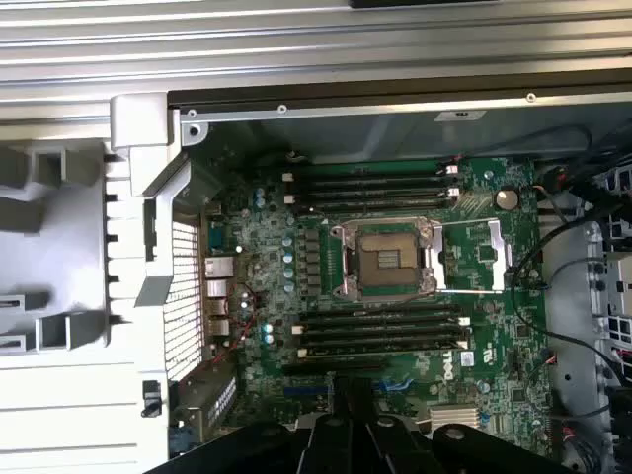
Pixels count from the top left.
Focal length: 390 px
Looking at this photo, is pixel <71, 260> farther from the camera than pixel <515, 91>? Yes
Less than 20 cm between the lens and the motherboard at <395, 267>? No
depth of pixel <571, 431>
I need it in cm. 34.6 cm
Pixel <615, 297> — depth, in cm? 29.0 cm
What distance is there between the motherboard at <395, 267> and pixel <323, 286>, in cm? 6.9 cm
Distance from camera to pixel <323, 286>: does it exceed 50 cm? No
